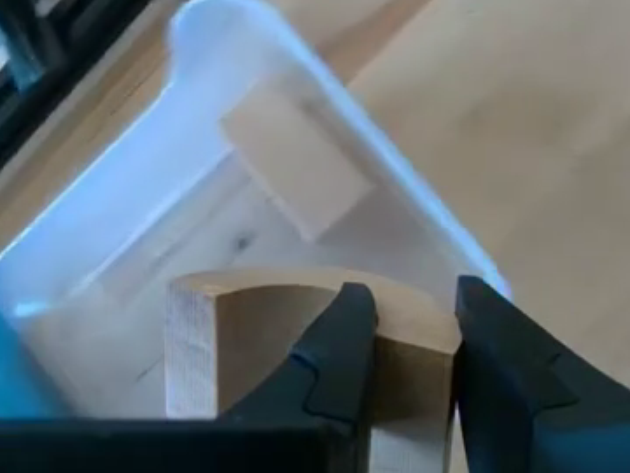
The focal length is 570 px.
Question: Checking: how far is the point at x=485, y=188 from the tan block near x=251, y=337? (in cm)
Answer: Approximately 14.4cm.

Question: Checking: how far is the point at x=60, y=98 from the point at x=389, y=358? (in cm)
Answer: Approximately 24.8cm.

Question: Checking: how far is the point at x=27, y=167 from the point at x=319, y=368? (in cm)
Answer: Approximately 26.0cm.

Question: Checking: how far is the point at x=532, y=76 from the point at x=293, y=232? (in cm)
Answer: Approximately 11.7cm.

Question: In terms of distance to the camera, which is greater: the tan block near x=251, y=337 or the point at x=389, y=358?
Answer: The tan block near x=251, y=337 sits farther back.

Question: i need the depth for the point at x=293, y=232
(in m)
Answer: Around 0.245m.

